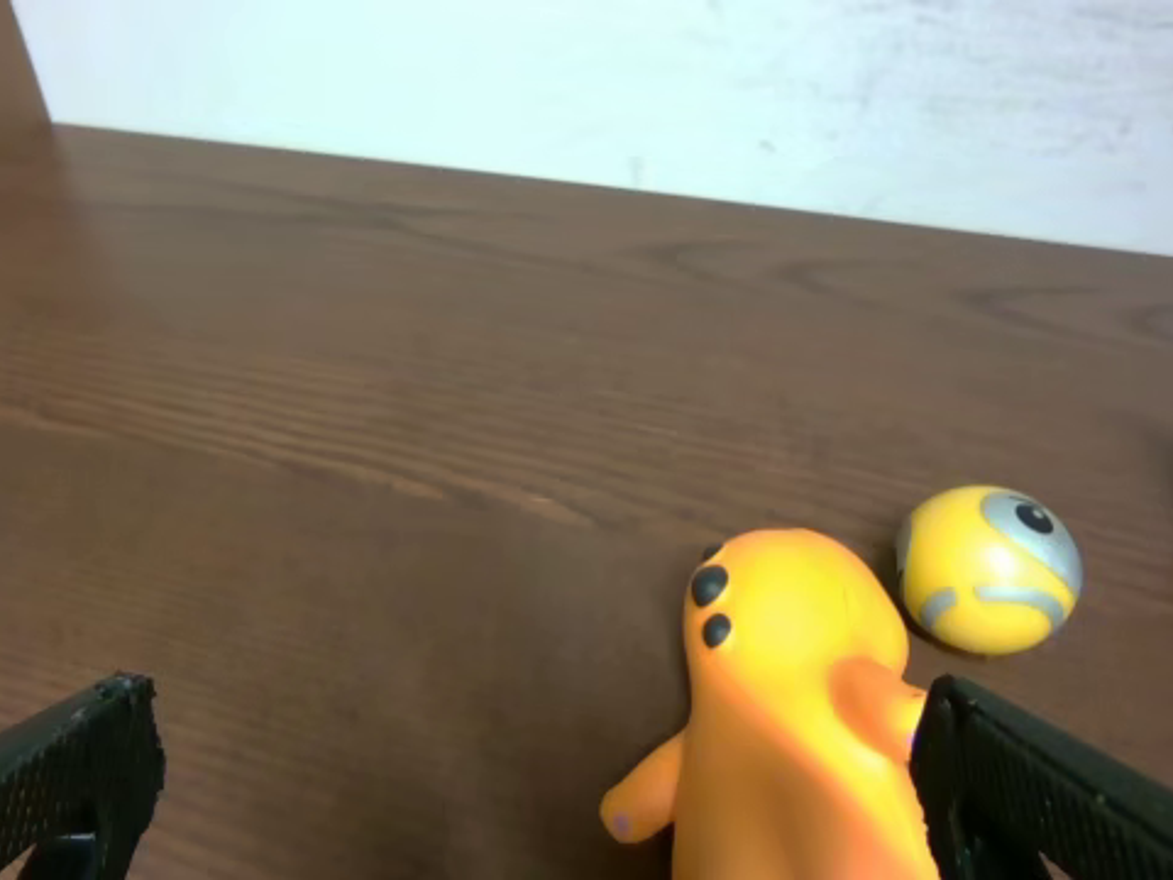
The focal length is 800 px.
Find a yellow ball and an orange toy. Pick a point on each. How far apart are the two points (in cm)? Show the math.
Yellow ball: at (986, 546), depth ≈ 25.5 cm
Orange toy: at (778, 783), depth ≈ 18.8 cm
Gap in the image plane ≈ 10.0 cm
Depth gap = 25.5 - 18.8 = 6.7 cm
Distance = √(gap in the image plane² + depth gap²) = √(10.0² + 6.7²) = 12.0 cm
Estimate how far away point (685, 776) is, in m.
0.216
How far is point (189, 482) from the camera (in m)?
0.340
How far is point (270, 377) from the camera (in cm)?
40.0
